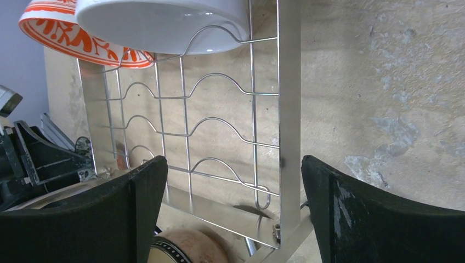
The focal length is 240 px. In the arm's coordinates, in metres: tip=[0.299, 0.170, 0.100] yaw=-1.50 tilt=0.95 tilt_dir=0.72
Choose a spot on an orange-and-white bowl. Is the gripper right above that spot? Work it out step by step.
Orange-and-white bowl: at (101, 54)
Where the gripper would land: (297, 138)
Gap right in the picture ~ -0.213 m
Gap up in the picture ~ 0.083 m
Picture right, in the arm's axes = (cos(yaw), sin(yaw)) = (cos(-1.50), sin(-1.50)) = (0.071, -0.997)
Picture up, in the arm's axes = (-sin(yaw), cos(yaw)) = (0.997, 0.071)
Move = gap right * picture right + gap up * picture up = -0.213 * (0.071, -0.997) + 0.083 * (0.997, 0.071) = (0.068, 0.218) m
New position = tip + move = (0.299, 0.170) + (0.068, 0.218) = (0.367, 0.388) m
Distance to move = sqrt(0.068**2 + 0.218**2) = 0.228 m
Lined up (within 0.02 m)? 0.228 >= 0.02, so no
